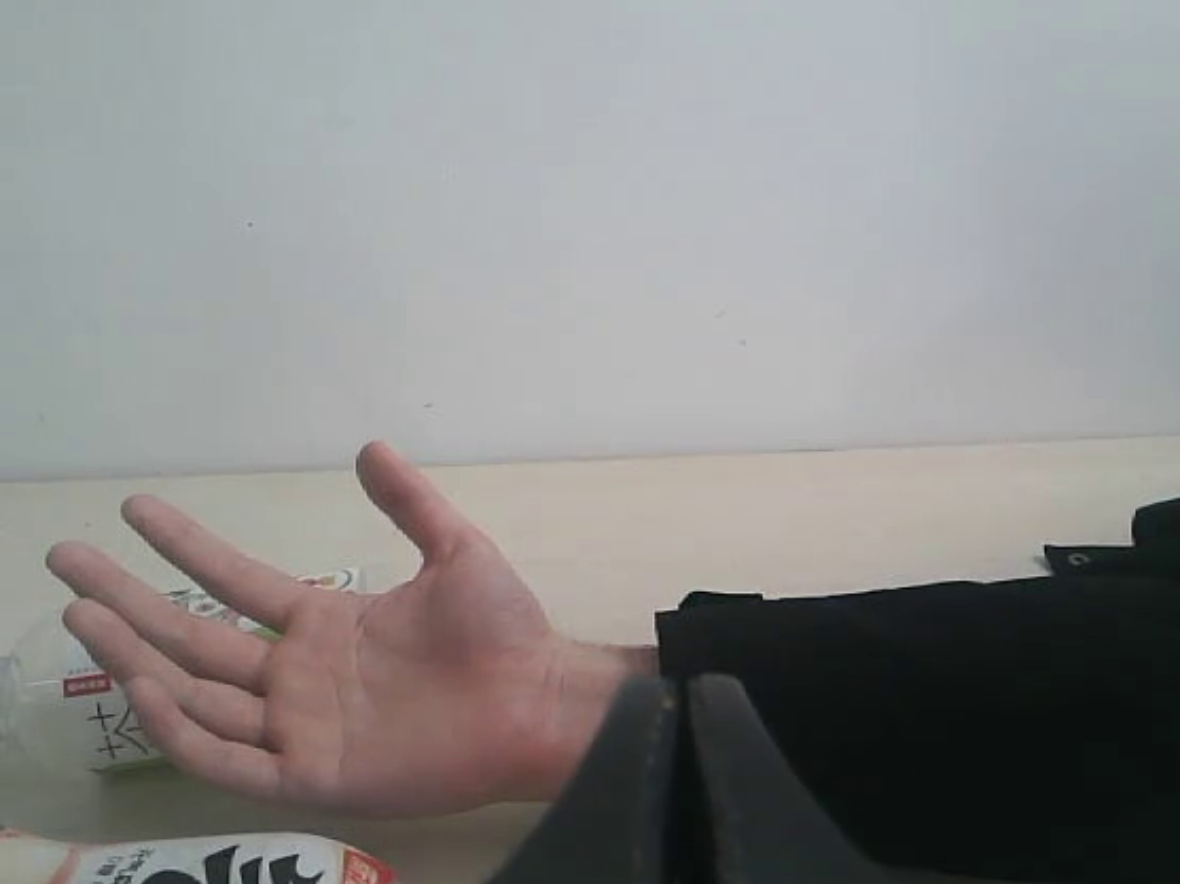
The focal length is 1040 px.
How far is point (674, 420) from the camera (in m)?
0.714
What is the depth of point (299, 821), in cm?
40.1
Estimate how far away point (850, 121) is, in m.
0.628
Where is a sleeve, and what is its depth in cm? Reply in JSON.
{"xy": [1132, 726], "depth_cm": 34.1}
